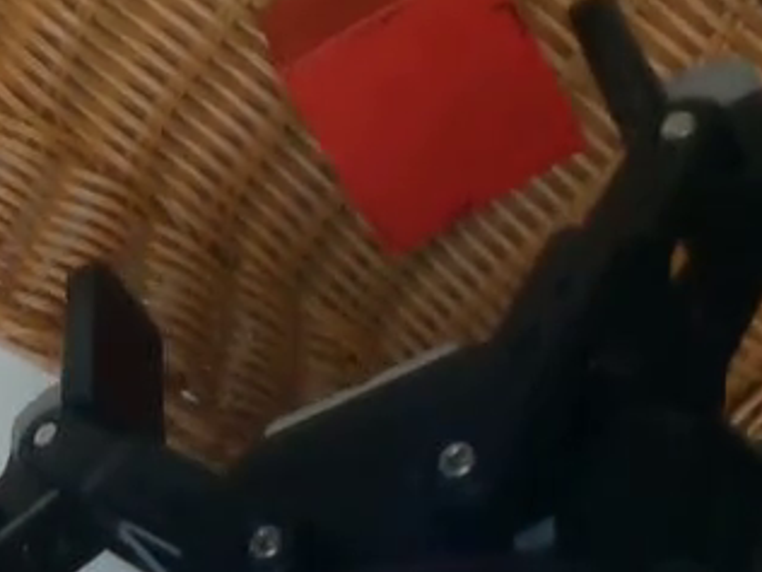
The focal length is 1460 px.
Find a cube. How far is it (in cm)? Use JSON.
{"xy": [425, 73], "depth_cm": 30.4}
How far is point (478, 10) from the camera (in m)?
0.297
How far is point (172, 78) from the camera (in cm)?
36.2
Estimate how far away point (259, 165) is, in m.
0.372
